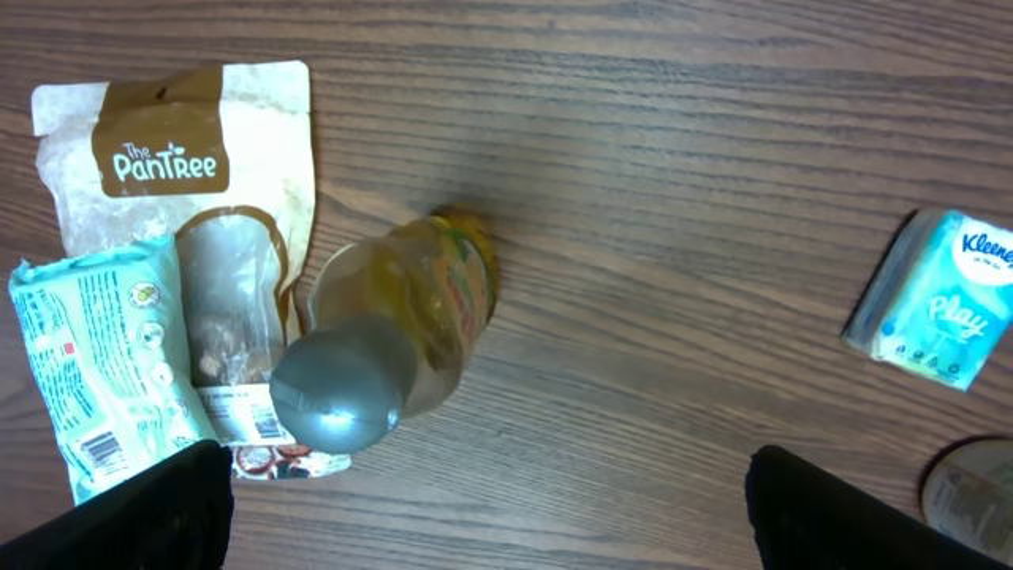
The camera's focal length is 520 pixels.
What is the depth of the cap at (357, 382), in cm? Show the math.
Physical span ≈ 3.5 cm
Endpoints: (277, 411), (416, 362)
Span in the image = √((416 − 277)² + (411 − 362)²) = 147 px
Depth = focal length × physical span ÷ span in the image = 520 × 3.5 ÷ 147 = 12.4 cm
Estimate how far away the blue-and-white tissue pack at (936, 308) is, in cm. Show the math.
Physical span ≈ 7.3 cm
Endpoints: (904, 369), (982, 222)
Span in the image = √((982 − 904)² + (369 − 222)²) = 166 px
Depth = focal length × physical span ÷ span in the image = 520 × 7.3 ÷ 166 = 22.9 cm
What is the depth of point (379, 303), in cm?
14.2
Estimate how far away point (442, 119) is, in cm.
26.3
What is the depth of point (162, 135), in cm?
26.1
